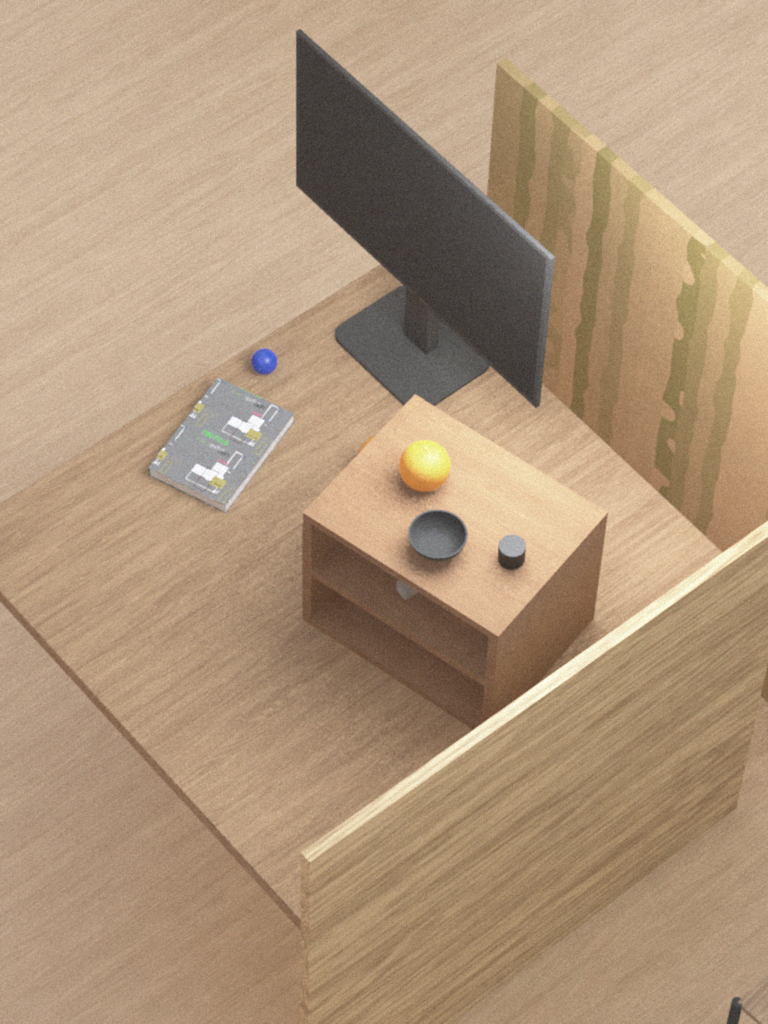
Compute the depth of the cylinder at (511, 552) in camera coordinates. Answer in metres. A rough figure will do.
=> 4.8
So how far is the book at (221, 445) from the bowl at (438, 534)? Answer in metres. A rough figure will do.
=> 0.5
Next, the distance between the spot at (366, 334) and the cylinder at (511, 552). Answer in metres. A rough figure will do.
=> 0.7
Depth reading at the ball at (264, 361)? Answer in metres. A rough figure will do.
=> 5.3
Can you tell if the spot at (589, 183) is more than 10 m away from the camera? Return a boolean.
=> false
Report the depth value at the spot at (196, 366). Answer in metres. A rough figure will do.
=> 6.1
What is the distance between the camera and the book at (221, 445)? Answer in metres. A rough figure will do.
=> 5.2
